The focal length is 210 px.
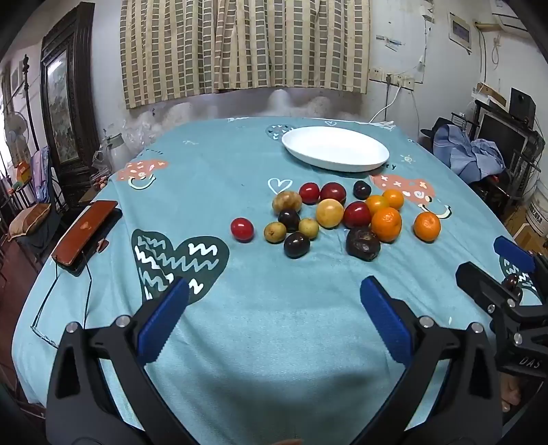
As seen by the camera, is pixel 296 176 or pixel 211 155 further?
pixel 211 155

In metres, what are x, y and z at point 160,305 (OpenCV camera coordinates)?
(-0.050, 0.038, 0.076)

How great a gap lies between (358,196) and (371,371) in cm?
26.9

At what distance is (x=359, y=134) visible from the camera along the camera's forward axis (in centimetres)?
51.9

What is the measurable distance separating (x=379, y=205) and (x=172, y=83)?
4.218 feet

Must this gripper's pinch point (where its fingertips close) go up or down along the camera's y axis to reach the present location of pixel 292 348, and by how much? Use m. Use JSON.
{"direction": "down", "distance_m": 0.080}

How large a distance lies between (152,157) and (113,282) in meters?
0.38

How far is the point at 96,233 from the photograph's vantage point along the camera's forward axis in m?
0.26

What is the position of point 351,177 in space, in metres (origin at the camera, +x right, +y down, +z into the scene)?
(0.152, -0.077, 0.387)

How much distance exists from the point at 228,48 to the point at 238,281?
1.09 m

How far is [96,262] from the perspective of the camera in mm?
229

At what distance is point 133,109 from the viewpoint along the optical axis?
1.04m

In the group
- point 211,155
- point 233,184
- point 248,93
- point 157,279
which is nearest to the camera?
point 157,279

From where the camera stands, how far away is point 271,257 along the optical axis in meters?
0.24

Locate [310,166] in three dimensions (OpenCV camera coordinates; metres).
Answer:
(0.075, -0.104, 0.419)

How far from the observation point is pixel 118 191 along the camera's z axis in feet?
1.06

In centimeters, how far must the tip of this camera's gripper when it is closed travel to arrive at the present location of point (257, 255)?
11.6

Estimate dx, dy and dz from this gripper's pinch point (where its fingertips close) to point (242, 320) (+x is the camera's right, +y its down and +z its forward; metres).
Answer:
(-0.029, 0.063, 0.050)

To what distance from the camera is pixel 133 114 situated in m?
1.06

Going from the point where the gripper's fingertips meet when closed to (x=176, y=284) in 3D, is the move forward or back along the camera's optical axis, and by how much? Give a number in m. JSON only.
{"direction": "back", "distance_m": 0.038}

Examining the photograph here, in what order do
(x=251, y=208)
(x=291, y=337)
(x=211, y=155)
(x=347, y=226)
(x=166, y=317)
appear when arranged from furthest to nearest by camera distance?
1. (x=211, y=155)
2. (x=251, y=208)
3. (x=347, y=226)
4. (x=291, y=337)
5. (x=166, y=317)

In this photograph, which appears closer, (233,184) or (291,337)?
(291,337)

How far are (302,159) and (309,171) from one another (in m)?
0.03

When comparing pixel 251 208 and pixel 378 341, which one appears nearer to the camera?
pixel 378 341

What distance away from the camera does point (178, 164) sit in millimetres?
435

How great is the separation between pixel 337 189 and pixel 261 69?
936 millimetres

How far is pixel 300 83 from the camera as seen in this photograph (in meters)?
0.95
